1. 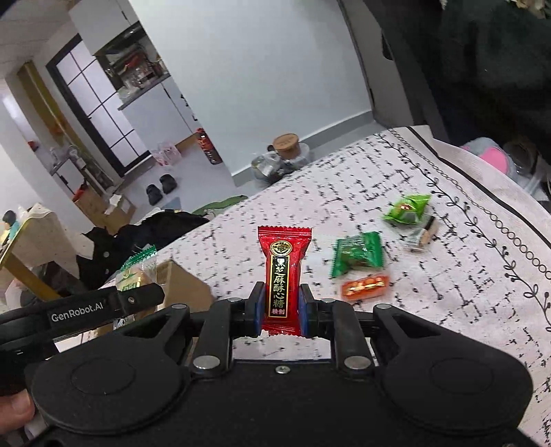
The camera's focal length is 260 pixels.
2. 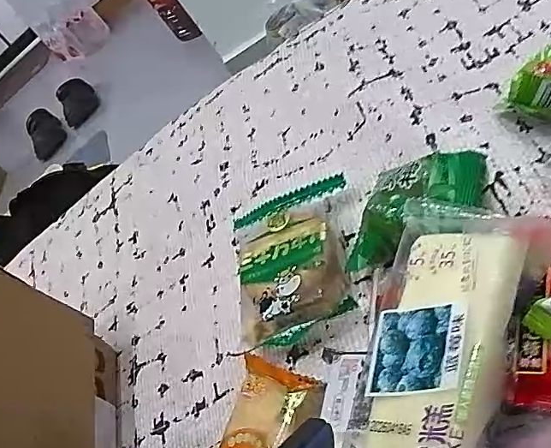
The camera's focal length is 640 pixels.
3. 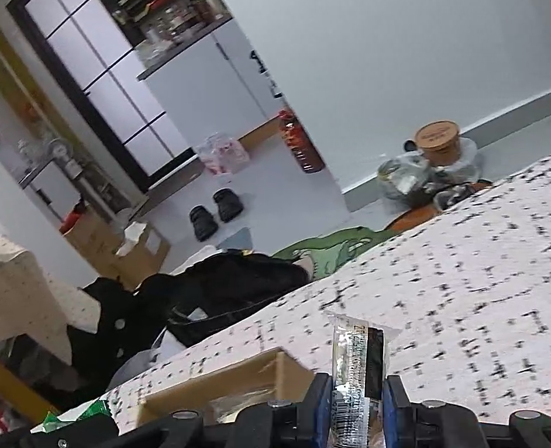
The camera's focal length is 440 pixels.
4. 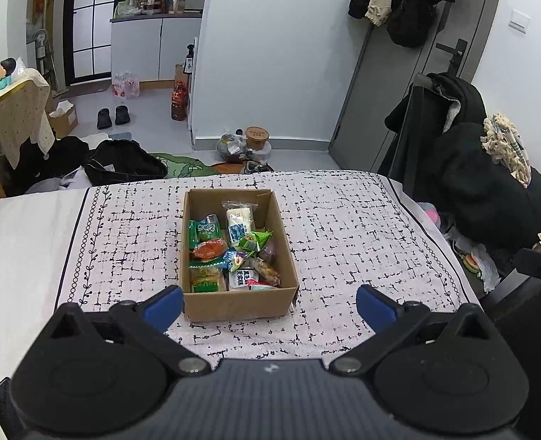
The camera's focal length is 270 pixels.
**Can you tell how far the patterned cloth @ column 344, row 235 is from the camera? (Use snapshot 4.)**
55.5 cm

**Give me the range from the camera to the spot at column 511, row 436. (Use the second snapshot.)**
18.3 cm

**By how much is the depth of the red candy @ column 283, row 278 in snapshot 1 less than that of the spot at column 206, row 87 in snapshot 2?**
141.9 cm

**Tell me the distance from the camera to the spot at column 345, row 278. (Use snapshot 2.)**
27.8 cm

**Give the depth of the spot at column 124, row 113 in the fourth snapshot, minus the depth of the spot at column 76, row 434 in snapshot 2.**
129.5 cm

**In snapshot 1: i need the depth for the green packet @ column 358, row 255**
26.9 cm

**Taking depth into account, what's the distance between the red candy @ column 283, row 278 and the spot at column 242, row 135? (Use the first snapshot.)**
131.2 cm

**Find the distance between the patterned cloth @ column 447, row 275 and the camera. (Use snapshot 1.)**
22.5 cm

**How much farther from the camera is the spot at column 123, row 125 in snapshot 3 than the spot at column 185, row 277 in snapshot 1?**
277.1 cm

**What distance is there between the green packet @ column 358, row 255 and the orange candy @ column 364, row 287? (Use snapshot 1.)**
3.7 cm

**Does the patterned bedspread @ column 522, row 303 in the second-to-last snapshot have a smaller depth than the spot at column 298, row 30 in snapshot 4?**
yes

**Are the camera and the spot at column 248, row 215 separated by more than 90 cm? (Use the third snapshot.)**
yes

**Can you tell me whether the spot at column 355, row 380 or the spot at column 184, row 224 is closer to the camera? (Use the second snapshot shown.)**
the spot at column 355, row 380

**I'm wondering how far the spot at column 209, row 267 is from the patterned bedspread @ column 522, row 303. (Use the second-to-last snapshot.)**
101.4 cm

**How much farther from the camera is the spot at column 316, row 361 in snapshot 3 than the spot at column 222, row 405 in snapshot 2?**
9.7 cm

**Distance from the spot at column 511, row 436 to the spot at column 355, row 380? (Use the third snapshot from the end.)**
6.0 cm

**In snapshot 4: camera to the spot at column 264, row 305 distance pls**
35.3 cm

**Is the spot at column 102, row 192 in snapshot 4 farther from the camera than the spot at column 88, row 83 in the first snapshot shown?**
no

